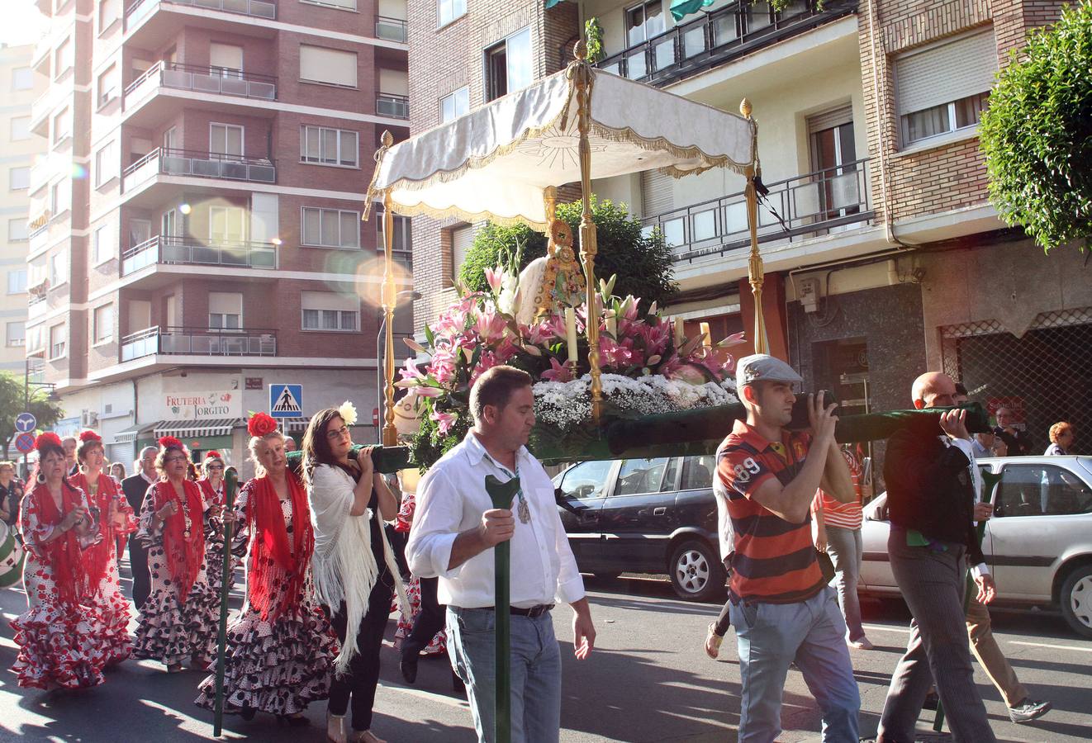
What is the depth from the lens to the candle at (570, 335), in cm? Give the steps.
Edge pixels: (569, 307), (573, 364)
Actual size across the view ≈ 33.1 cm
Apparent size = √((573 − 569)² + (364 − 307)²) = 57 px
Focal length ≈ 1000 px
Depth = focal length × actual size ÷ apparent size = 1000 × 33.1 ÷ 57 = 580.7 cm
